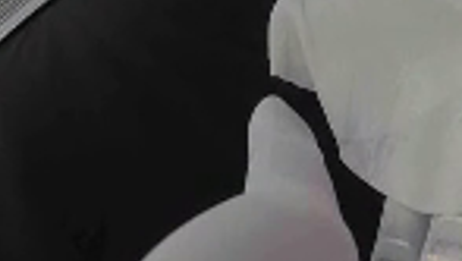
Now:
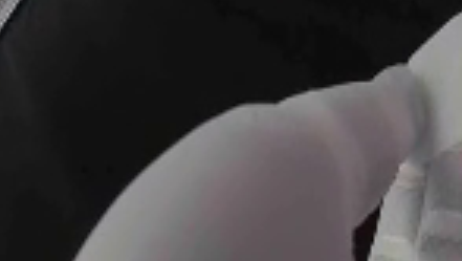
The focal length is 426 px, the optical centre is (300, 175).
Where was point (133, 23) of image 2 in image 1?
[116, 89]
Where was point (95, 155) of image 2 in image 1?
[56, 206]
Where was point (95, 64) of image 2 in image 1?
[73, 117]
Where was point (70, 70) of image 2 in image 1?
[47, 116]
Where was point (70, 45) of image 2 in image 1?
[52, 91]
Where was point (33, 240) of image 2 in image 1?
out of view
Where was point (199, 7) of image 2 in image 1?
[183, 92]
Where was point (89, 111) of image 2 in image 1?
[58, 161]
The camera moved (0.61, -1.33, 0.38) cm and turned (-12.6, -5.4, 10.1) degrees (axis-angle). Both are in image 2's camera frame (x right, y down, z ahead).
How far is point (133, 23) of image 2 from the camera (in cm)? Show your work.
In image 1: (116, 89)
Lens distortion: too large to triangulate
Estimated depth ≈ 97.8 cm
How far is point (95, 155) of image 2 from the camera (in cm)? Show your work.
In image 1: (56, 206)
Lens distortion: too large to triangulate
Estimated depth ≈ 83.6 cm
